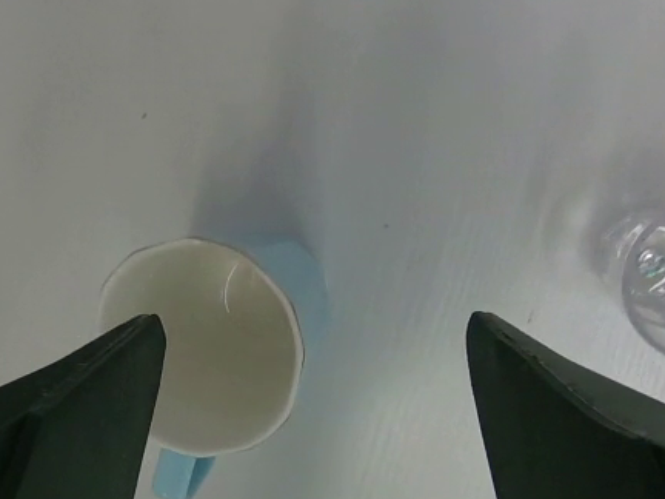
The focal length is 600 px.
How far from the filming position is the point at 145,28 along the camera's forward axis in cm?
32.5

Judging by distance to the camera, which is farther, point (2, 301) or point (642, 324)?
point (2, 301)

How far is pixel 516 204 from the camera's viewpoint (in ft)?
1.00

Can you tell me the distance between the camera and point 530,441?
0.346ft

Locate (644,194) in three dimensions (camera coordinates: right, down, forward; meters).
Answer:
(0.150, -0.026, 0.295)

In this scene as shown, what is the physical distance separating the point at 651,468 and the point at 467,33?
268 millimetres

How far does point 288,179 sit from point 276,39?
7.3 centimetres

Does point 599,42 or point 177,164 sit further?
point 177,164

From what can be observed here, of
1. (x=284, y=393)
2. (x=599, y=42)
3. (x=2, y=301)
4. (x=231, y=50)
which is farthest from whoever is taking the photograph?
(x=2, y=301)

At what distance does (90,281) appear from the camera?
347 millimetres

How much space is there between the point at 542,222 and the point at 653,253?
54 millimetres

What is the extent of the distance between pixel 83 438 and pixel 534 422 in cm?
7.6

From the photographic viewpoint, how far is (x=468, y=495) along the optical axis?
325 millimetres

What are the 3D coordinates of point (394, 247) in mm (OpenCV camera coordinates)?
(32, -1, 316)

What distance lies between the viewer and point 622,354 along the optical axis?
0.998 ft

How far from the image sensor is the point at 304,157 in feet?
1.05

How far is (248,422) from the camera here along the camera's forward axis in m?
0.23

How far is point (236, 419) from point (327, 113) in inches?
6.43

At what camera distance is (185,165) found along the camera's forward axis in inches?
12.98

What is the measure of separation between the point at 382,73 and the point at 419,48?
0.02 m

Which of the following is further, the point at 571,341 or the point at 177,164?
the point at 177,164

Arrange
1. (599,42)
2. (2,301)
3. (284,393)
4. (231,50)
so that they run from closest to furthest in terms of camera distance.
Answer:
(284,393), (599,42), (231,50), (2,301)

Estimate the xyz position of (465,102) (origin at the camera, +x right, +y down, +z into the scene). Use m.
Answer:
(0.066, -0.073, 0.303)
